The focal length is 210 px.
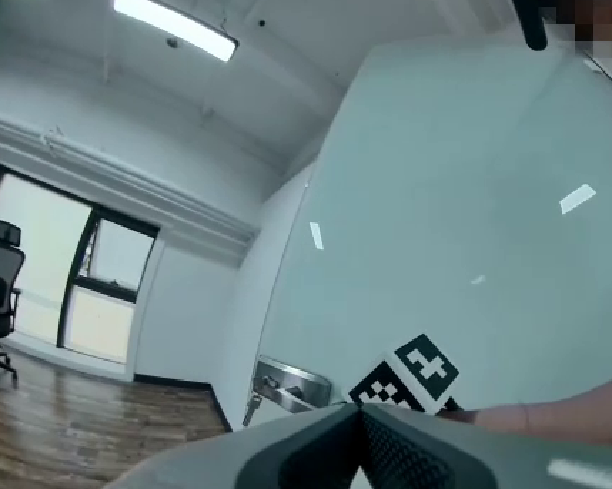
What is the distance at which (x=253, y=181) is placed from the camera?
2736 mm

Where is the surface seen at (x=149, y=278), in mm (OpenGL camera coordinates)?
(-1606, -277, -2024)

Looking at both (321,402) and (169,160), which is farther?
(169,160)

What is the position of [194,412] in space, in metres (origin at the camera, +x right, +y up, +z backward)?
(-1.096, -1.442, -1.536)

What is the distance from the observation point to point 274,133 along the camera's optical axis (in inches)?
102.73

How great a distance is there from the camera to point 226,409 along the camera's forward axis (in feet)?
5.05

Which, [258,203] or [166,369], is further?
[258,203]

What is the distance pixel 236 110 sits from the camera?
2391 millimetres

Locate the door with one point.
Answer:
[491, 211]

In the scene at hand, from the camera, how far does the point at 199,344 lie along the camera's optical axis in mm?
2170

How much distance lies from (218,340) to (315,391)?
7.831 feet

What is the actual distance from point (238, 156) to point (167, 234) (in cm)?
121.9

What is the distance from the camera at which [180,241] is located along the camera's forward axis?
2252mm

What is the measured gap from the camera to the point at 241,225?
2.33 m

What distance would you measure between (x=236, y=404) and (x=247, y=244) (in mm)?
1690

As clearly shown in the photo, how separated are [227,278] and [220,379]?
3.616 feet

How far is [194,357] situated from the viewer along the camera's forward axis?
6.944ft

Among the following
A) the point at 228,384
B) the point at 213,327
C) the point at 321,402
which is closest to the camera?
the point at 321,402
